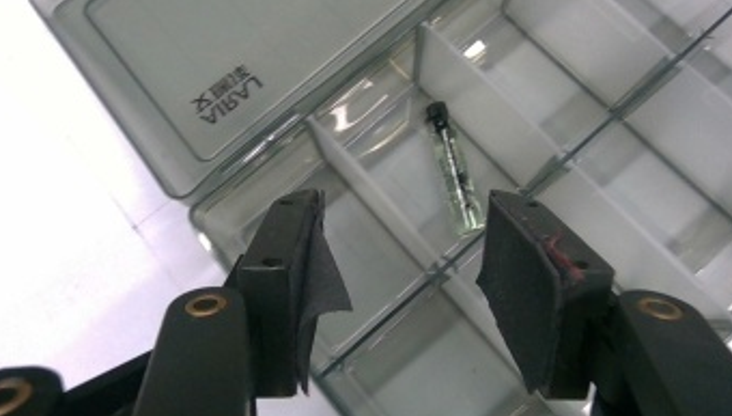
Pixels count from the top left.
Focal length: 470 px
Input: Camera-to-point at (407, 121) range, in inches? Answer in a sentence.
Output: From the viewpoint of this photo, the point at (407, 121) is 7.4 inches away.
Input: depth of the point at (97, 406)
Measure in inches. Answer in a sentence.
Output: The camera sees the point at (97, 406) at a depth of 2.5 inches.
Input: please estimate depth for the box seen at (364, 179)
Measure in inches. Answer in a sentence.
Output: The z-distance from the camera to the box seen at (364, 179) is 6.7 inches.
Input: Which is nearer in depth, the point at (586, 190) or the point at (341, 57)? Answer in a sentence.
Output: Between the point at (586, 190) and the point at (341, 57), the one more in the foreground is the point at (586, 190).
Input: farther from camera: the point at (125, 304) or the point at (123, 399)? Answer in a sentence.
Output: Out of the point at (125, 304) and the point at (123, 399), the one further from the camera is the point at (125, 304).
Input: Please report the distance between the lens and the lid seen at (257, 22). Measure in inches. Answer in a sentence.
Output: The lid seen at (257, 22) sits 7.9 inches from the camera.
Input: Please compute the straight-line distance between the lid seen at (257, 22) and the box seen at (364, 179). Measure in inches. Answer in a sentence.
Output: Measured point to point, the lid seen at (257, 22) and the box seen at (364, 179) are 3.5 inches apart.
